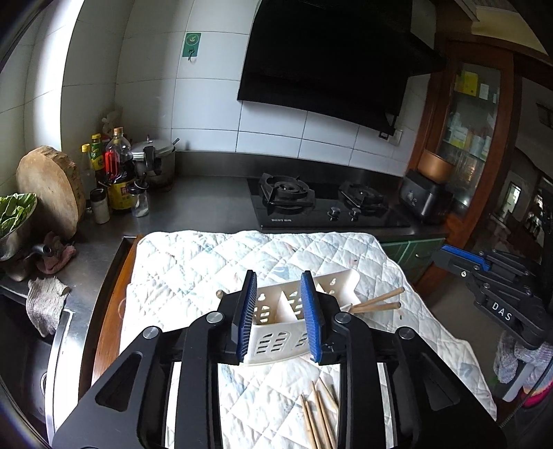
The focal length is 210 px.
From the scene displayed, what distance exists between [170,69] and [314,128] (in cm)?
77.7

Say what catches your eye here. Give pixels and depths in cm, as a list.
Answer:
- caddy (294,325): 23.9 cm

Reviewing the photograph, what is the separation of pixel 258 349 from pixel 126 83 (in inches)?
44.67

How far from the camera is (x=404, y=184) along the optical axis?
3.467 ft

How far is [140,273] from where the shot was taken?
1.298ft

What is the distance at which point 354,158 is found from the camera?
116.5 cm

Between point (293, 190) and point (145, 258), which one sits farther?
point (293, 190)

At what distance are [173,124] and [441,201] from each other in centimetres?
141.2

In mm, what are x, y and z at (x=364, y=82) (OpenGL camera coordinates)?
(432, 708, -840)

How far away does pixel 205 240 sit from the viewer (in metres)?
0.54

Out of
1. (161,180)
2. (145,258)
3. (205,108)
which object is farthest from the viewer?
(205,108)

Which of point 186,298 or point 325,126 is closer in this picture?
point 186,298

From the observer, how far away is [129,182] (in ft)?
1.85

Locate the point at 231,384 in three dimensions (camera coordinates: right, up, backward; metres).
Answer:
(-0.073, -0.250, -0.254)

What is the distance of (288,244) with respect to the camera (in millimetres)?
593

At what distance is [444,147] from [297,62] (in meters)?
1.07

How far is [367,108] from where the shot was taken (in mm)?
934

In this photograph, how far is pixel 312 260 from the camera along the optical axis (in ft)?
1.80
